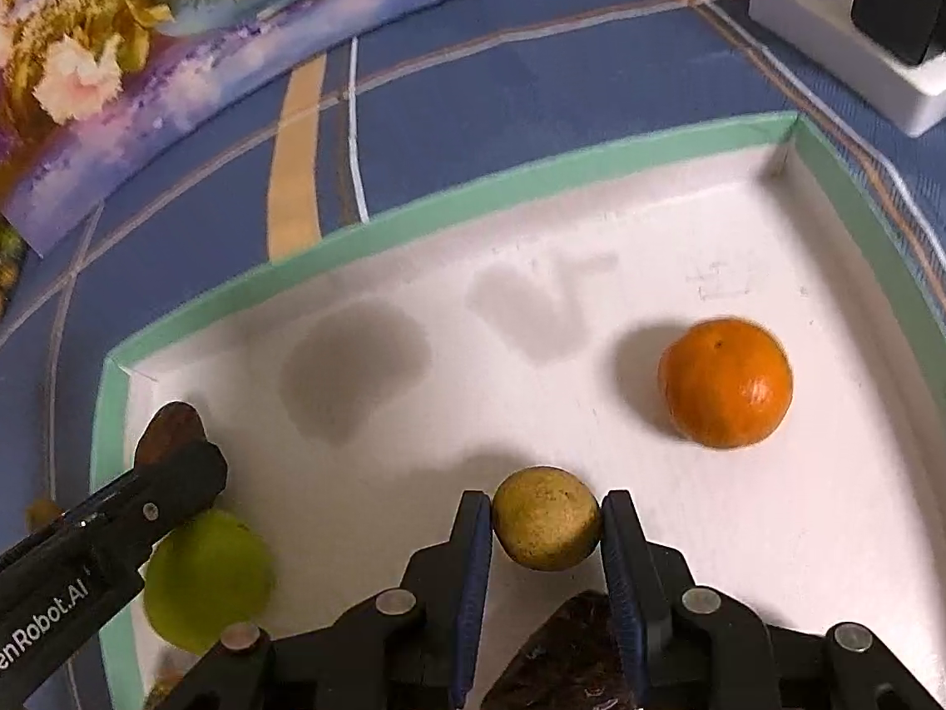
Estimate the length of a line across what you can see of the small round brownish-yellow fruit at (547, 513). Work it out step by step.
Physical size ≈ 2.4 cm
Edges: (547, 466), (547, 570)
Size in pixels = 570 - 466 = 104 px
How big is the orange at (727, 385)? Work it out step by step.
Physical size ≈ 3.2 cm
Edges: (705, 321), (749, 444)
Size in pixels = sqrt((749 - 705)^2 + (444 - 321)^2) = 131 px
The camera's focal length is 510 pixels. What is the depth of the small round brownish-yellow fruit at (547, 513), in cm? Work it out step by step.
Depth = focal length * physical size / size in pixels = 510 * 2.4 / 104 = 11.8 cm
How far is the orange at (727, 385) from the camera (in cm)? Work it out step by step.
Depth = focal length * physical size / size in pixels = 510 * 3.2 / 131 = 12.5 cm
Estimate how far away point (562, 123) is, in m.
0.190
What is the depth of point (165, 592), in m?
0.113
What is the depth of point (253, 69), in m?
0.248
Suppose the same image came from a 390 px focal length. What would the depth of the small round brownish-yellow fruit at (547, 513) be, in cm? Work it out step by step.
Depth = focal length * physical size / size in pixels = 390 * 2.4 / 104 = 9.0 cm
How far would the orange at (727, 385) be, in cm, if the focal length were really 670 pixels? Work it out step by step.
Depth = focal length * physical size / size in pixels = 670 * 3.2 / 131 = 16.4 cm
